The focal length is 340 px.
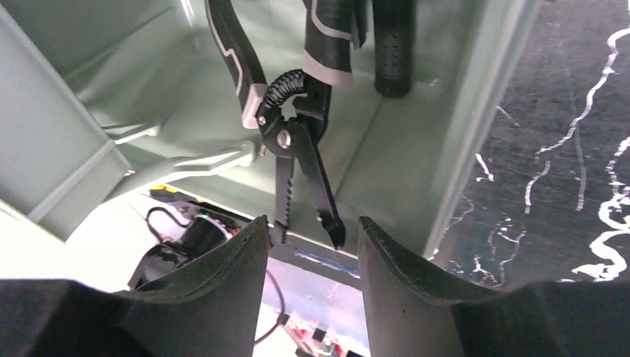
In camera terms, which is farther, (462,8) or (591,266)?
(591,266)

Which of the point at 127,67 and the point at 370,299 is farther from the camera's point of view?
the point at 127,67

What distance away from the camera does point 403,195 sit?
15.1cm

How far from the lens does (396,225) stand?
0.144 metres

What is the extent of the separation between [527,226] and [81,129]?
28.5cm

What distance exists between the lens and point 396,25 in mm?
164

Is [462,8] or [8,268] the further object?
[8,268]

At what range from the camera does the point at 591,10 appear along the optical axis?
0.456 feet

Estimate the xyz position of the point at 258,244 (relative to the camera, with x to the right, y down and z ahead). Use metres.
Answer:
(-0.021, 0.024, 0.122)

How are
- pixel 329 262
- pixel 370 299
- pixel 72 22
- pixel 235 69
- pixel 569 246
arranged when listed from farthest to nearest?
pixel 329 262
pixel 569 246
pixel 72 22
pixel 235 69
pixel 370 299

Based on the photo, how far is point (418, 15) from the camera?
168 mm

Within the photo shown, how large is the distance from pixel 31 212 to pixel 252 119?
89 mm

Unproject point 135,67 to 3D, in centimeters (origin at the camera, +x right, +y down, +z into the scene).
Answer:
(-11.5, -7.1, 21.3)

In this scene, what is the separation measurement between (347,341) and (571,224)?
69.2 cm

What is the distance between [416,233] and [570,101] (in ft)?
0.374

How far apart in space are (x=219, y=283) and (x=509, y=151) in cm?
19.8

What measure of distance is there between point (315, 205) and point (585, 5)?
0.464 feet

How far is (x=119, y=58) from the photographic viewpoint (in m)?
0.203

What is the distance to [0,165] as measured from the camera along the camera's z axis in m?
0.111

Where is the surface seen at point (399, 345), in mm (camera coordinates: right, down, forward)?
(19, 38, 76)

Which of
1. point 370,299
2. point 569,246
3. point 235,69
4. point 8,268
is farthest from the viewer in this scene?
point 8,268

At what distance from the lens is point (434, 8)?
163 millimetres

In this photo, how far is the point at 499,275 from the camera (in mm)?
313
